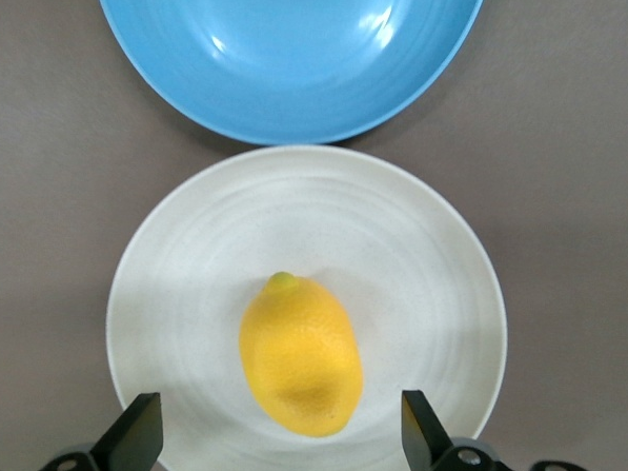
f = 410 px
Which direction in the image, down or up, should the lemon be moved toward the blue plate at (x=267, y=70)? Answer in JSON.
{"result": "up"}
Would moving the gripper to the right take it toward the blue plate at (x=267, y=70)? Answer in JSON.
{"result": false}
